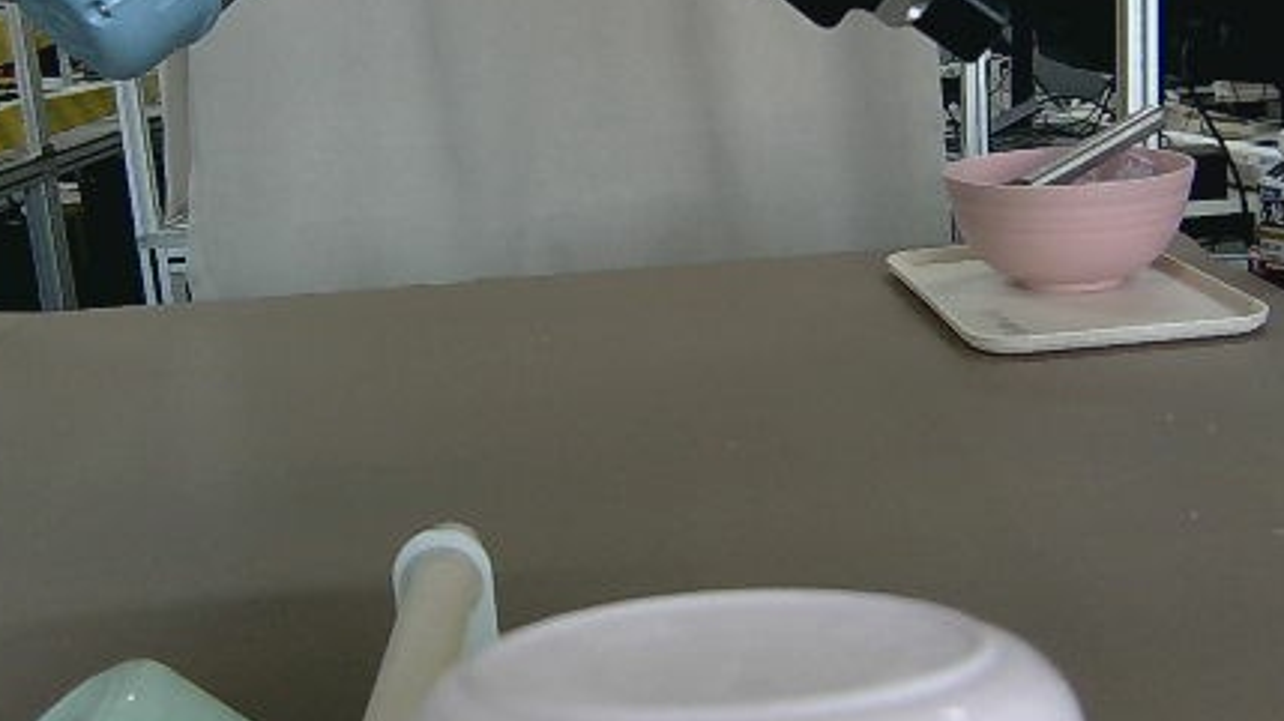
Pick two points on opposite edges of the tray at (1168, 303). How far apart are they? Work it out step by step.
Real size ≈ 25.0 cm
Opposite edges: (921, 296), (1268, 312)
Apparent size = √((1268 − 921)² + (312 − 296)²) = 347 px
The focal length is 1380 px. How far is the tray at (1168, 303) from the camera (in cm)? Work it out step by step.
Depth = focal length × real size / apparent size = 1380 × 25.0 / 347 = 99.4 cm
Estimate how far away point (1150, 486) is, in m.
0.727
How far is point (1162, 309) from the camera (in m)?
1.038
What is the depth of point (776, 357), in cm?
101.5
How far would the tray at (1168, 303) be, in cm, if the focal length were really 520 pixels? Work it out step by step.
Depth = focal length × real size / apparent size = 520 × 25.0 / 347 = 37.5 cm
